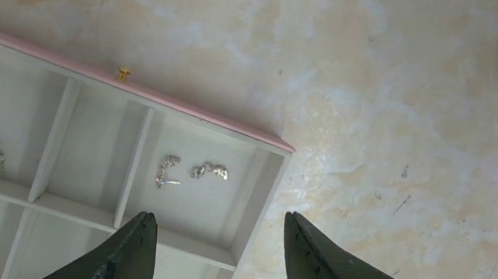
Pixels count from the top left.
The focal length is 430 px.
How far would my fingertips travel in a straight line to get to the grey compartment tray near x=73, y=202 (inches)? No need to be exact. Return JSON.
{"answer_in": 6}

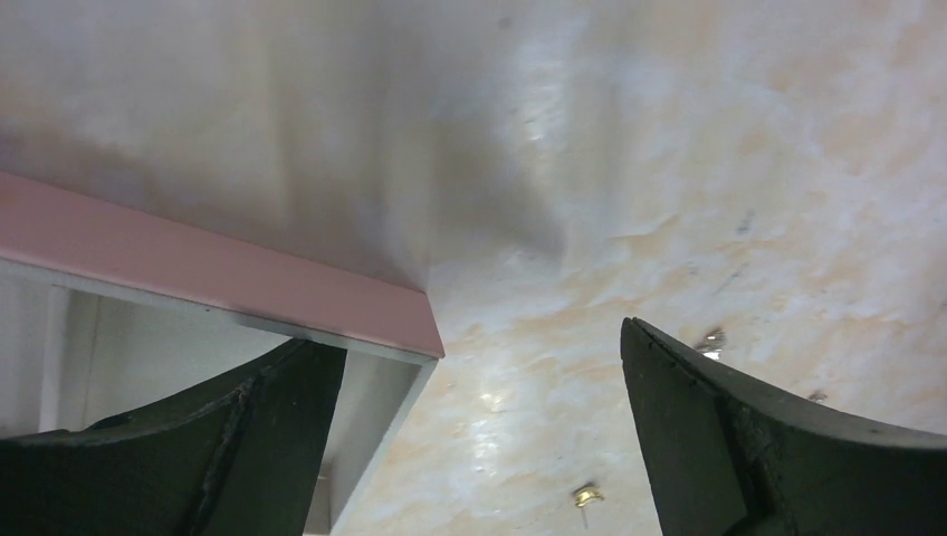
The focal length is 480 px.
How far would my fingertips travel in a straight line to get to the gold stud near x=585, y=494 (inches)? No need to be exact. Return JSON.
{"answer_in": 6}

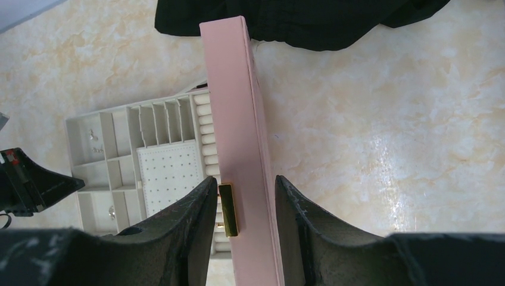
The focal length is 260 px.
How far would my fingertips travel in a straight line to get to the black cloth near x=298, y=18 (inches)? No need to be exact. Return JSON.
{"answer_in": 10}

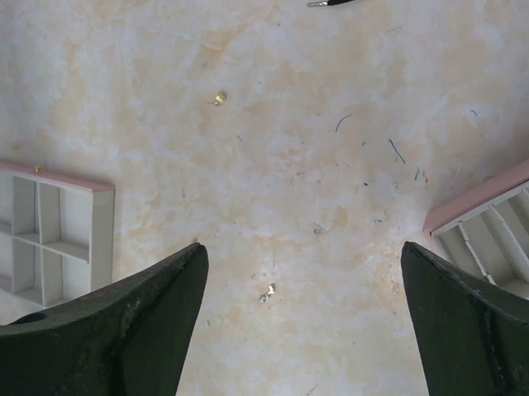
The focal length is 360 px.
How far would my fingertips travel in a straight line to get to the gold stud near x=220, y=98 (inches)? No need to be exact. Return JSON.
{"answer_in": 10}

